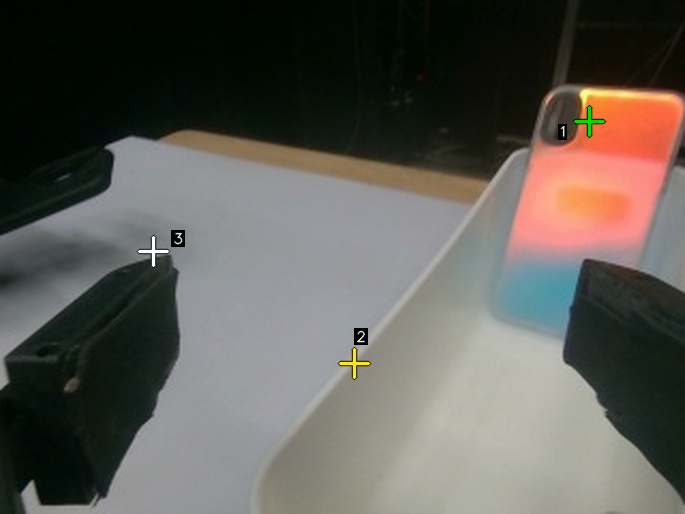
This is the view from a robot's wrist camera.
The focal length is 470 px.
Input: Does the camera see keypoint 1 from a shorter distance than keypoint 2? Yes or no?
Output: No
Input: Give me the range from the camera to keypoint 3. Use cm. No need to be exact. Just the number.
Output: 40
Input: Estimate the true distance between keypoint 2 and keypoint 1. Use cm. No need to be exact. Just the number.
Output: 22
